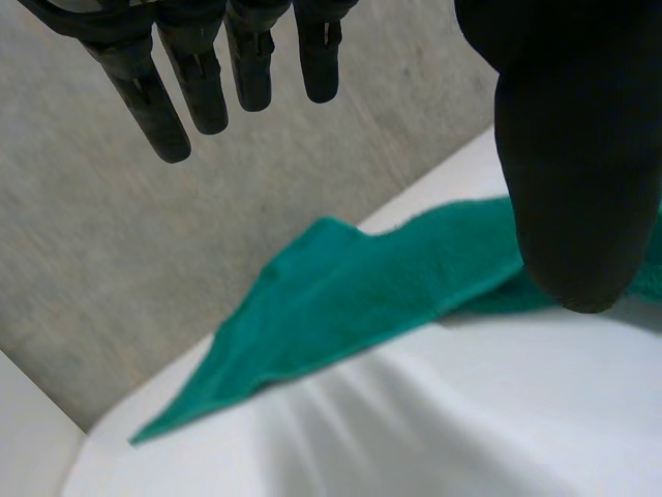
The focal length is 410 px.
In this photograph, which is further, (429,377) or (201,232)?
(201,232)

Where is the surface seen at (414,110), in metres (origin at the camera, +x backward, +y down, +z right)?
(-0.643, -0.225, 0.130)

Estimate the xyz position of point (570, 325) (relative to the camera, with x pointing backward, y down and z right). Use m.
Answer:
(-0.203, 0.037, 0.120)

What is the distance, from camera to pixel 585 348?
18.7 centimetres

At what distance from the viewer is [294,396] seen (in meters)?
0.29

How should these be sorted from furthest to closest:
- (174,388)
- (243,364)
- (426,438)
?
(174,388), (243,364), (426,438)

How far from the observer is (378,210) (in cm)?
63.4

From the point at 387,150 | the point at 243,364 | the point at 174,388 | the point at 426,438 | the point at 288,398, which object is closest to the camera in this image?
the point at 426,438

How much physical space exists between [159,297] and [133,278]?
42 mm

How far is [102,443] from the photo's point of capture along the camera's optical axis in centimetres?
45.0

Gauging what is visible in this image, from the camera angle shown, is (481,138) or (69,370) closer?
(69,370)

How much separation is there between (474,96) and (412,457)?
0.64 meters

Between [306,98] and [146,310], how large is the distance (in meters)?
0.37

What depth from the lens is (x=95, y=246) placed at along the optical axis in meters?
0.51

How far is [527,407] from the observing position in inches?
6.99

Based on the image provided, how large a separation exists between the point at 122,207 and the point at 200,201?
0.315 ft

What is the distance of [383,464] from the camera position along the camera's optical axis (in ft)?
0.64

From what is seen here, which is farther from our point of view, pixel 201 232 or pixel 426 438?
pixel 201 232

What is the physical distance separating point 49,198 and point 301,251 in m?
0.32

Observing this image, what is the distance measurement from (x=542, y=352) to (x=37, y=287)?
551mm

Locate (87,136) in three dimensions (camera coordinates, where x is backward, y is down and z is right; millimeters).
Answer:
(-497, -143, -302)

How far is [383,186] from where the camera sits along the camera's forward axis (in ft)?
2.09

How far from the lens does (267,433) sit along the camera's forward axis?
0.895 ft
